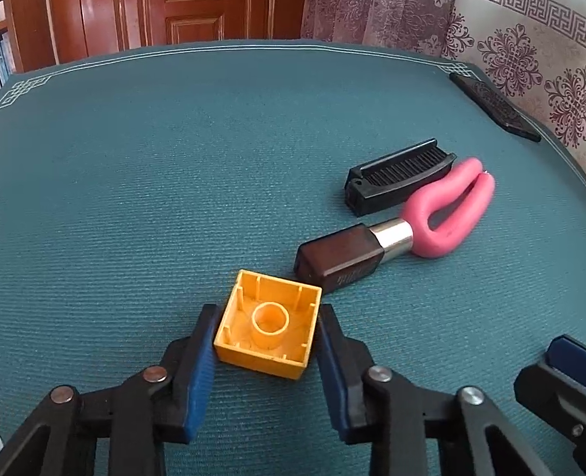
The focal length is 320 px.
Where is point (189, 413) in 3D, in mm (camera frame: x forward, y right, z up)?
(66, -24, -43)

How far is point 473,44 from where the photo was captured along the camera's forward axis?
0.429m

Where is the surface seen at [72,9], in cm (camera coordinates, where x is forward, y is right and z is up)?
(63.2, -68.9, 74.3)

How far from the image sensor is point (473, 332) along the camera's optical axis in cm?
13.4

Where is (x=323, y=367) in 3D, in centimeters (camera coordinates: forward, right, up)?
(9.6, 1.0, -4.1)

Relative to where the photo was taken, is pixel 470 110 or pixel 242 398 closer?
pixel 242 398

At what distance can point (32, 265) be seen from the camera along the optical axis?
0.125 meters

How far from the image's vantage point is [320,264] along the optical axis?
128 millimetres

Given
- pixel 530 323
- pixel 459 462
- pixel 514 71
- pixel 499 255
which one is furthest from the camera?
pixel 514 71

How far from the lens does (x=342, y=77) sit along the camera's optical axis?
31.0 centimetres

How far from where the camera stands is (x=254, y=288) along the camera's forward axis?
0.118m

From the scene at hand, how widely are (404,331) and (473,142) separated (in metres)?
0.220

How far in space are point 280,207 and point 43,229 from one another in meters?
0.140

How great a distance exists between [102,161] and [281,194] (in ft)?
0.411

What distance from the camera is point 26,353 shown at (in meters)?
0.097

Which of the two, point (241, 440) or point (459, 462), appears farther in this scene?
point (241, 440)

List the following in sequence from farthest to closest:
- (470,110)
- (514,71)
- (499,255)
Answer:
(514,71) > (470,110) > (499,255)

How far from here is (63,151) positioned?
0.615 ft

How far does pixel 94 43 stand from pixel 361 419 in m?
1.175

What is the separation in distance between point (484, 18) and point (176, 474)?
66.9 cm

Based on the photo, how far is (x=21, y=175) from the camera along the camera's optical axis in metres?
0.167

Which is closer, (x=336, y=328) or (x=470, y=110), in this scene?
(x=336, y=328)

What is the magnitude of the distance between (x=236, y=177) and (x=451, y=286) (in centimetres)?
13.6
